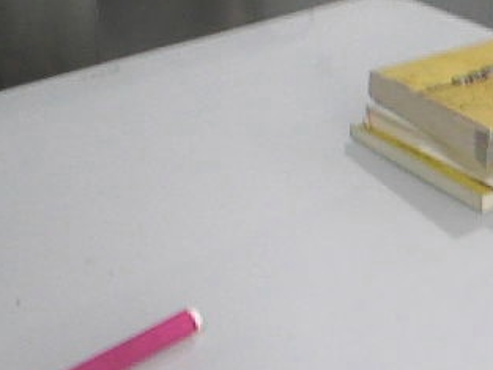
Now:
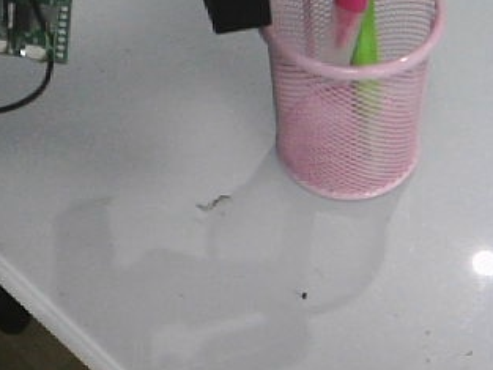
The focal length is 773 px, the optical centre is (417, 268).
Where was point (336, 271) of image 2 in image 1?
out of view
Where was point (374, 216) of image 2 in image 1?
out of view
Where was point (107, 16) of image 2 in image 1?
out of view
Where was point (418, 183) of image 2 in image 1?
out of view
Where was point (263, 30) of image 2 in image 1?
out of view
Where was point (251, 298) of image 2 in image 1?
out of view
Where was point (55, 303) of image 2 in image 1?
out of view
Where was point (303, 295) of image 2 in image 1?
out of view
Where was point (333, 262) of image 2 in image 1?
out of view
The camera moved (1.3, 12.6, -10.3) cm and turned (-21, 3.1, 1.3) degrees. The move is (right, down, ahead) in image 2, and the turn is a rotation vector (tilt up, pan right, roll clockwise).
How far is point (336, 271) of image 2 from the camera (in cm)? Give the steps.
Match in image 1: out of view, so can't triangulate
Depth by eye ≈ 40.2 cm
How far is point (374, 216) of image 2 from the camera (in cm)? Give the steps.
Match in image 1: out of view, so can't triangulate
Depth by eye ≈ 42.2 cm
